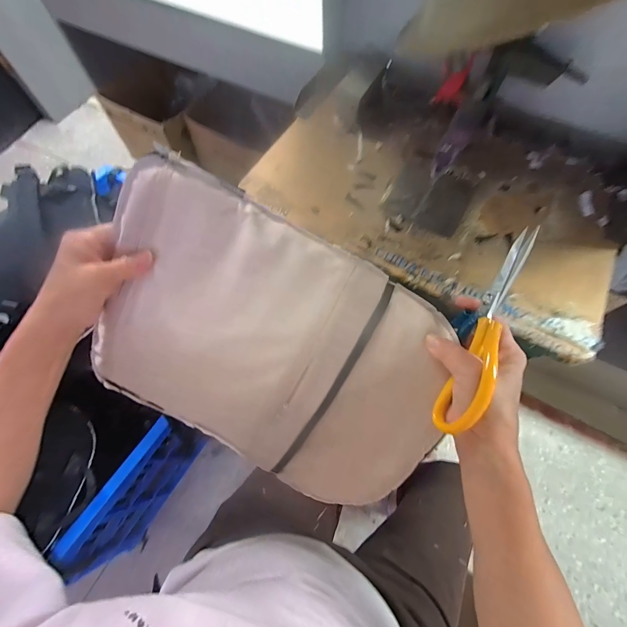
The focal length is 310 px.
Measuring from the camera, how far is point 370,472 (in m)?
0.337

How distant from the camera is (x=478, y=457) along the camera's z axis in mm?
251

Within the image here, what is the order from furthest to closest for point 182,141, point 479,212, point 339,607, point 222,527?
point 182,141 > point 222,527 > point 479,212 > point 339,607

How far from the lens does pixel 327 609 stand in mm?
321

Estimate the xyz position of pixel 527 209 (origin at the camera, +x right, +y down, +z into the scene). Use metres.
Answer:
(0.299, -0.145, 0.430)

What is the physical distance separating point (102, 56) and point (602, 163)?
4.229 feet

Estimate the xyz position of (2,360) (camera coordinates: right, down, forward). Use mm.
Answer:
(-265, 40, 262)

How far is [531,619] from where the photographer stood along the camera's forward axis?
23.5 centimetres

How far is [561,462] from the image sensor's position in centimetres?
100.9

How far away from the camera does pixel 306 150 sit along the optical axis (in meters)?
0.465

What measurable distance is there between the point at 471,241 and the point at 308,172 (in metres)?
0.245

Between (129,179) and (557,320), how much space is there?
1.558 feet

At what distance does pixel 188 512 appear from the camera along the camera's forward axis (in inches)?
38.49

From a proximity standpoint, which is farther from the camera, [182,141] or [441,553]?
[182,141]

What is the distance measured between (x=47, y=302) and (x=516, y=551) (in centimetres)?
44.0

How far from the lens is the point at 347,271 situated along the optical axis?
0.292m

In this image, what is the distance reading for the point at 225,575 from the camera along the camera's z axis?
38.5 cm

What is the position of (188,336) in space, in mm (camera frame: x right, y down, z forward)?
(-131, 24, 322)

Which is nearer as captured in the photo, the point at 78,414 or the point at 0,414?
the point at 0,414

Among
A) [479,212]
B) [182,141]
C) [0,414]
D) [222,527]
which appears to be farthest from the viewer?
[182,141]

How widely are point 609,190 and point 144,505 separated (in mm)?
1194

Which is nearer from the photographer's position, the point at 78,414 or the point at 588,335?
the point at 588,335

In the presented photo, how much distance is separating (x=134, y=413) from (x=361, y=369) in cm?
59.4
